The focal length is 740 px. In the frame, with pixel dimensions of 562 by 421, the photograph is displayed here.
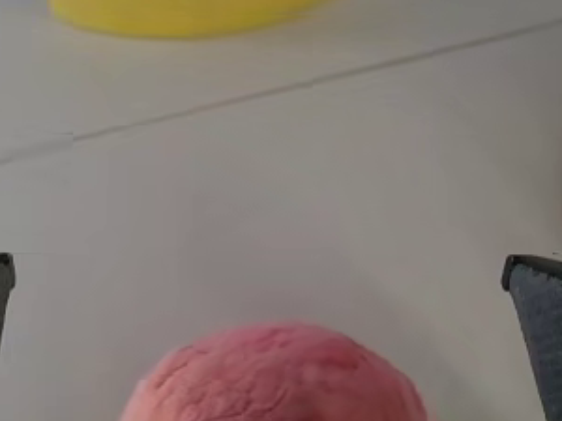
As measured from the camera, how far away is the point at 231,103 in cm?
27.7

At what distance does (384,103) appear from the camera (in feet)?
0.897

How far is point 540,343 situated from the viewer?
3.86 inches

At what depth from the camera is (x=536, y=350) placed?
10.0 centimetres

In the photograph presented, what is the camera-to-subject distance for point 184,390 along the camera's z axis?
0.134 metres

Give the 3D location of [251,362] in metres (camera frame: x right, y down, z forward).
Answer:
(-0.005, 0.028, 0.134)

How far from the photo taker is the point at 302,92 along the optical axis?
0.281 meters

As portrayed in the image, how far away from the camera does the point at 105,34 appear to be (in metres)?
0.314

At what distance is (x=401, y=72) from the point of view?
28.7 cm

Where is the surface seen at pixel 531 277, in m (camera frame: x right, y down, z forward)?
(0.032, 0.009, 0.100)

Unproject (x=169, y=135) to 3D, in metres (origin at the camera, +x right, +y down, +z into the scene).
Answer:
(-0.040, -0.027, 0.261)

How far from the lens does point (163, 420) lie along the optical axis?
0.135 metres

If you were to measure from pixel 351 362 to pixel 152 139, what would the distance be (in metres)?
0.143
